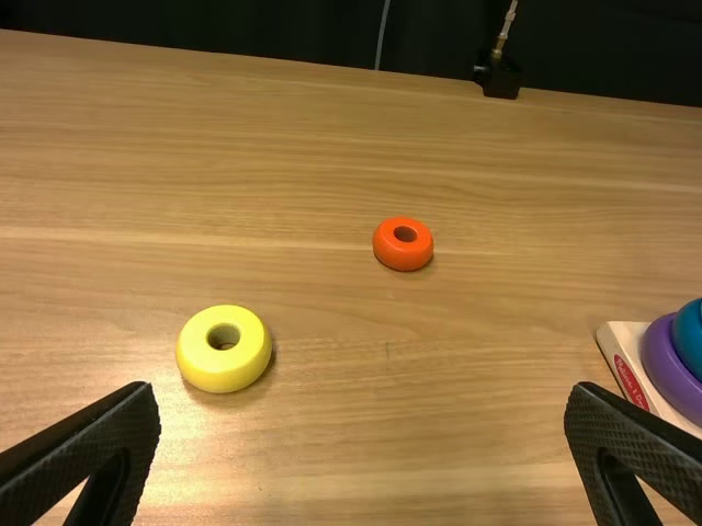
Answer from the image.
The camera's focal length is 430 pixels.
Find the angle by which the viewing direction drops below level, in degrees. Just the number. 44
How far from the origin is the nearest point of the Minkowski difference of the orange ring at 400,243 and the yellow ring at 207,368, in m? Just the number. 0.101
